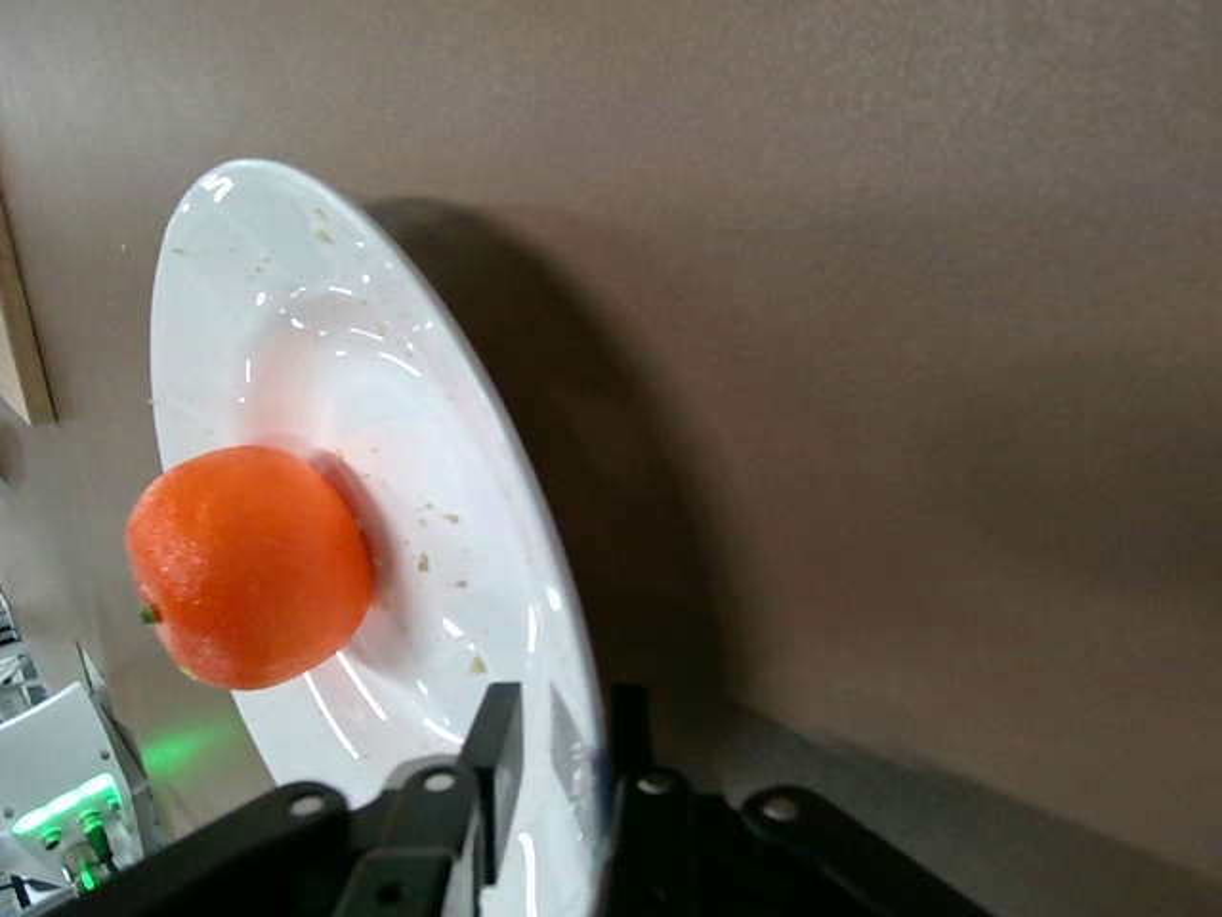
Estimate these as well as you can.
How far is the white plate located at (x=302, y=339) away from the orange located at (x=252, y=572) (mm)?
around 65mm
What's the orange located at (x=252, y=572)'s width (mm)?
around 61mm
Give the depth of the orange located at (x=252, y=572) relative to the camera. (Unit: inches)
around 7.7in
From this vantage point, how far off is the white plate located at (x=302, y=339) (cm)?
around 20.6cm
